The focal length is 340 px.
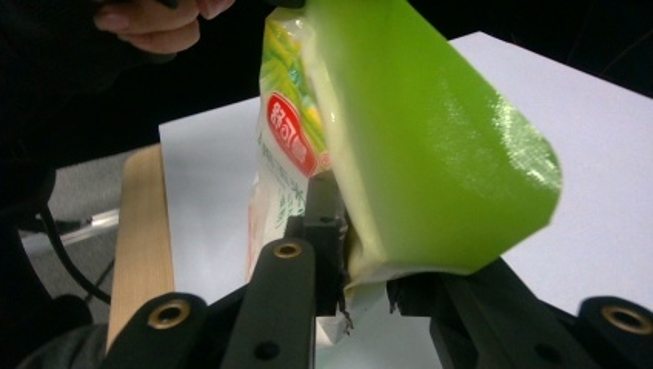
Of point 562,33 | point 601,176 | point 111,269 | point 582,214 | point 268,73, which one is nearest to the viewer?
point 268,73

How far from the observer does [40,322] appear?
37.9cm

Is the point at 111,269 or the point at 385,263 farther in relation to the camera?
the point at 111,269

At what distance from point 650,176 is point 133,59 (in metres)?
0.405

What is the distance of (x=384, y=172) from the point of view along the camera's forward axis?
0.067 m

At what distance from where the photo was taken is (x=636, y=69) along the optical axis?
3.827ft

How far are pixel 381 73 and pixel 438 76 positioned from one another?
1.2 cm

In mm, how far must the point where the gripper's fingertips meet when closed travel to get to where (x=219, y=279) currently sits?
180

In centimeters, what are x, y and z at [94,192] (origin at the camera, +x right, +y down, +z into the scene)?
(-95.2, 3.6, 136.9)

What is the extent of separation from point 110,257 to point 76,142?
1.374ft

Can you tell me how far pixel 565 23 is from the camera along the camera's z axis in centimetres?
119.7

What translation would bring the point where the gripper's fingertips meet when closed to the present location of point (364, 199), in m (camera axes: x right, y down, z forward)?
(-0.001, -0.003, -0.043)

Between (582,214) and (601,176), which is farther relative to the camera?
(601,176)

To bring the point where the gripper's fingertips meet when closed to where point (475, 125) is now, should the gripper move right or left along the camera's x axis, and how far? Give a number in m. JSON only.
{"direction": "right", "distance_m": 0.018}

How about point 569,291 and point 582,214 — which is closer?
point 569,291

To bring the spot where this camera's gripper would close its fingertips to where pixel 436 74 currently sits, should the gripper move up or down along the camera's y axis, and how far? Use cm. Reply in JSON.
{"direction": "up", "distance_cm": 2.8}

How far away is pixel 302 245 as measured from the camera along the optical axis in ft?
0.244

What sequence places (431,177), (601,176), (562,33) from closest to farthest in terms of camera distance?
1. (431,177)
2. (601,176)
3. (562,33)

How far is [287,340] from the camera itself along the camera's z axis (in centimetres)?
5.0

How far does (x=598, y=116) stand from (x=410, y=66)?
0.385 meters

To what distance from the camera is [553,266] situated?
0.751 feet

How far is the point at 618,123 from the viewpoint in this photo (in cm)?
33.1

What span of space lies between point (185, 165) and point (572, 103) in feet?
1.407

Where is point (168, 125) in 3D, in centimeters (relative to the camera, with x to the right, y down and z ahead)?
(-20.3, -7.6, 43.0)

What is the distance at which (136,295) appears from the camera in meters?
0.273

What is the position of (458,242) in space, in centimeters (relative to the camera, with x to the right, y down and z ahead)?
(2.4, 1.1, 6.1)
